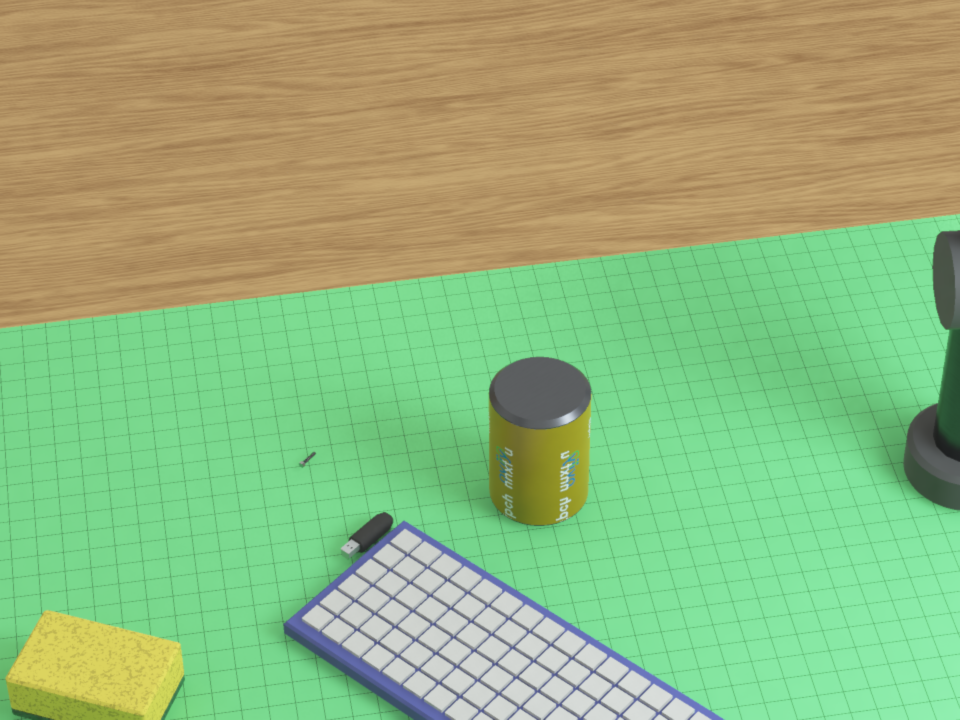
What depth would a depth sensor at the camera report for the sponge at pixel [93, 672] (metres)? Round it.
1.8m, roughly.
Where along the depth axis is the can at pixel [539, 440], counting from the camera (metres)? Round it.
1.9m from the camera.
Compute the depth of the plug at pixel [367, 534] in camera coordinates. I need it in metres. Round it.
Somewhere near 2.0m.
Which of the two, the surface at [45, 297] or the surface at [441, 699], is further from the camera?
The more distant is the surface at [45, 297].
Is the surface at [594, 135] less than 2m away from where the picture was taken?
no
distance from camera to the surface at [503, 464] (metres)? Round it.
Depth: 2.0m.
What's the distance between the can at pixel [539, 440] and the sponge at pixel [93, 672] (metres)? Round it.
approx 0.4m
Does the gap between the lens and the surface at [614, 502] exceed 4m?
no
